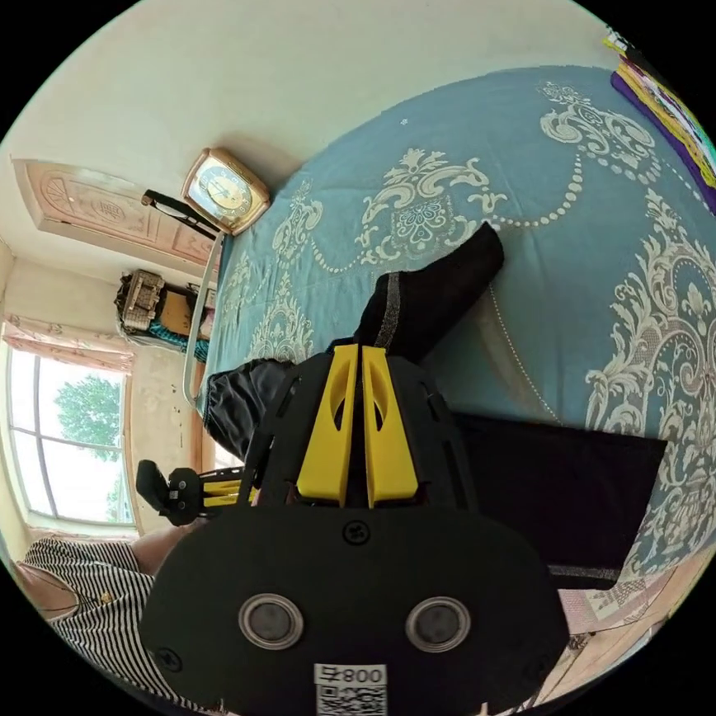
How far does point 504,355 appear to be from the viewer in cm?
24.2

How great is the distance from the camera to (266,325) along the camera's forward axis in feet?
2.03

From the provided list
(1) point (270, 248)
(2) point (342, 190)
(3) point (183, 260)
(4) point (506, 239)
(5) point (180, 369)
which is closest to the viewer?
(4) point (506, 239)

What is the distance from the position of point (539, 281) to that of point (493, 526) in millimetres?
290

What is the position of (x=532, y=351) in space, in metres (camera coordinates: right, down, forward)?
(0.199, -0.007, 0.221)

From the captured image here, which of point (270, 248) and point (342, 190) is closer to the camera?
point (342, 190)

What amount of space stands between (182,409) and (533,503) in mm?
3482

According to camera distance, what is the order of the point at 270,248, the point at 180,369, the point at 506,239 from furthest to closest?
the point at 180,369
the point at 270,248
the point at 506,239

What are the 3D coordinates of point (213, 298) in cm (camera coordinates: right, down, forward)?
(-148.7, -61.5, 206.2)

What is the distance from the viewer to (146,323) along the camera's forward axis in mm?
1629

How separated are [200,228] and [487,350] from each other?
148.8 cm

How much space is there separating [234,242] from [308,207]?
63.1 cm

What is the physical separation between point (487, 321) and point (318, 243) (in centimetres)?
43.1

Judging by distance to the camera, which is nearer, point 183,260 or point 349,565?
point 349,565

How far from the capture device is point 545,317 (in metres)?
0.21

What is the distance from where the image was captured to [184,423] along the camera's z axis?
99.30 inches

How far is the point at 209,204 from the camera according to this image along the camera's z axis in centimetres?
81.5

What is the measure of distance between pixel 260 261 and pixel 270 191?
393 mm

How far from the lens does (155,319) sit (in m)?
1.72

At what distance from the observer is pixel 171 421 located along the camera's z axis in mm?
2372

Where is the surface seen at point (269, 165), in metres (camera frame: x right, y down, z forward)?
(-0.345, -0.760, 0.686)

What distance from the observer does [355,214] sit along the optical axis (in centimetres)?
45.0

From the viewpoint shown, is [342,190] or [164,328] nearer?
[342,190]
